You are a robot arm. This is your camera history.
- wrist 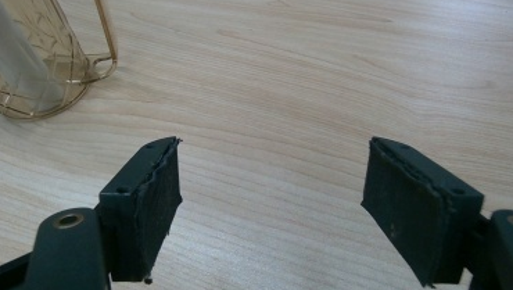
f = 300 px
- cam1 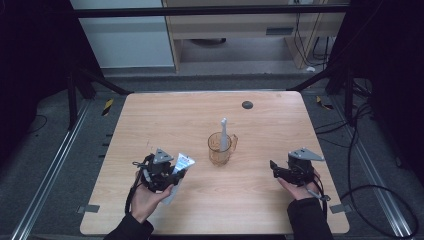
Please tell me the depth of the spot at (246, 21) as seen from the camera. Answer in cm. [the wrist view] 26.7 centimeters
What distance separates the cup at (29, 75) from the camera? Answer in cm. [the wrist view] 18.0 centimeters
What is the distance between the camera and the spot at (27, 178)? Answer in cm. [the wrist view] 17.9 centimeters
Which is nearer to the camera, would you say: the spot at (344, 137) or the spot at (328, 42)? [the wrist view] The spot at (344, 137)
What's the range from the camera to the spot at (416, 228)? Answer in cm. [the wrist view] 7.9 centimeters
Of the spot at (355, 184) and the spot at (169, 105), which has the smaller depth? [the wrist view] The spot at (355, 184)
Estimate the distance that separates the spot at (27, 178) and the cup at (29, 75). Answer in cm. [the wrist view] 6.4 centimeters
